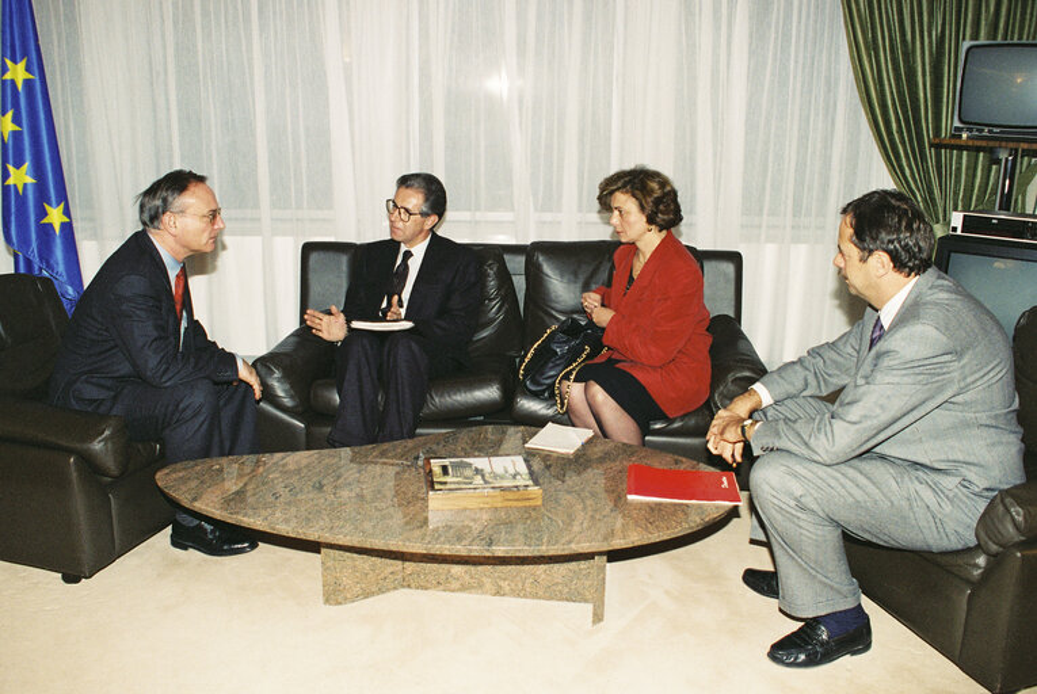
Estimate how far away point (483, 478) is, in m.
2.055
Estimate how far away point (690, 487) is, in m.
2.154
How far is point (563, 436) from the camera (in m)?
2.484
